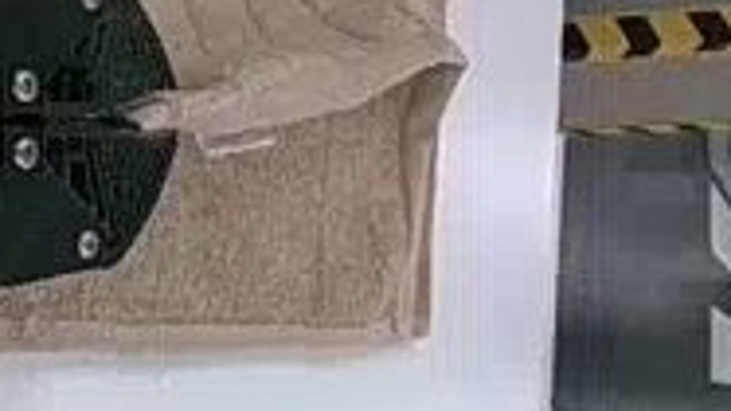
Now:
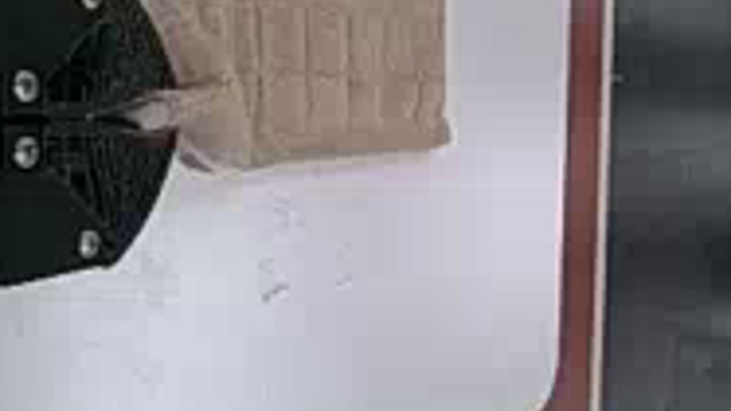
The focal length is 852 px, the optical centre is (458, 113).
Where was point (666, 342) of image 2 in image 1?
out of view
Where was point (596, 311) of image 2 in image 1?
out of view
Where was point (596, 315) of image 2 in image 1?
out of view
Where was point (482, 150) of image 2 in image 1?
out of view
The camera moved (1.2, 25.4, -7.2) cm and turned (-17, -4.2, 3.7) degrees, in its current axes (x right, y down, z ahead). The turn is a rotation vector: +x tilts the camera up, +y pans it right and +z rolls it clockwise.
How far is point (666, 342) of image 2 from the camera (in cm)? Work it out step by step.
Same point in image 1: out of view, so can't triangulate
Estimated depth ≈ 408.1 cm
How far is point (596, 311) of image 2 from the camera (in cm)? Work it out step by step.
Same point in image 1: out of view, so can't triangulate
Estimated depth ≈ 318.0 cm
